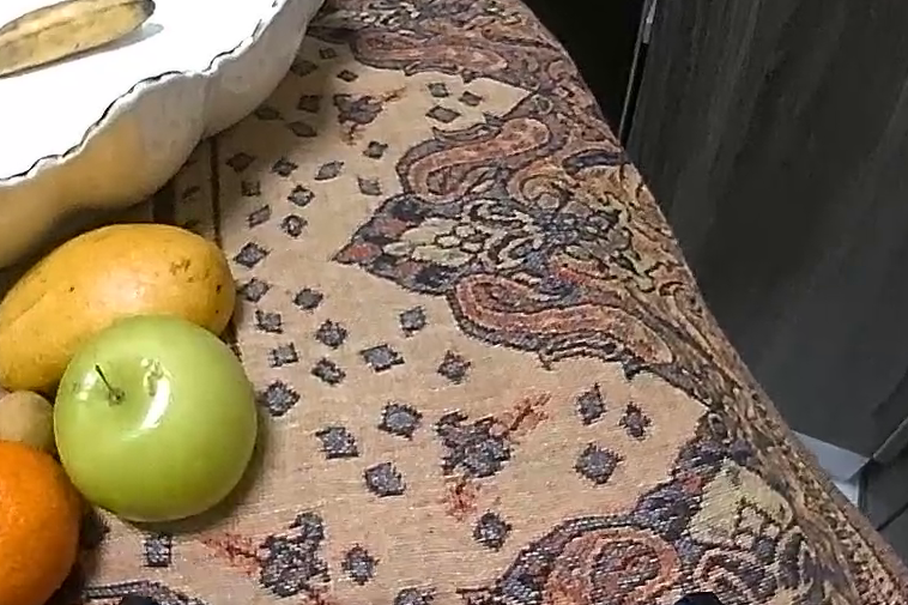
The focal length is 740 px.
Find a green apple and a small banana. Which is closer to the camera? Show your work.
Green apple: at (156, 422), depth ≈ 15.2 cm
Small banana: at (70, 26), depth ≈ 27.6 cm
Depths: 15.2 < 27.6
Answer: green apple
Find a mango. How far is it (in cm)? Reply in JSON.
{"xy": [103, 276], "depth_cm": 18.2}
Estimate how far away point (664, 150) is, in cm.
46.4
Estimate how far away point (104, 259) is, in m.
0.185
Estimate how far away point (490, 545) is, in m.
0.174
